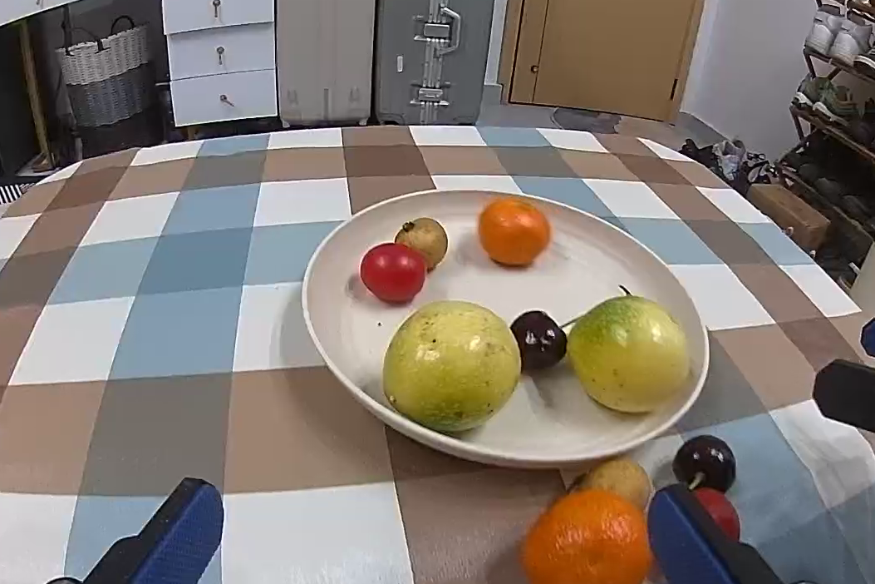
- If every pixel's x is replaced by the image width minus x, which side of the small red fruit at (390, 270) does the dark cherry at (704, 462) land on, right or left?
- Left.
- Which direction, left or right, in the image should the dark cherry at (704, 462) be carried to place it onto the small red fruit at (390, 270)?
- Left.
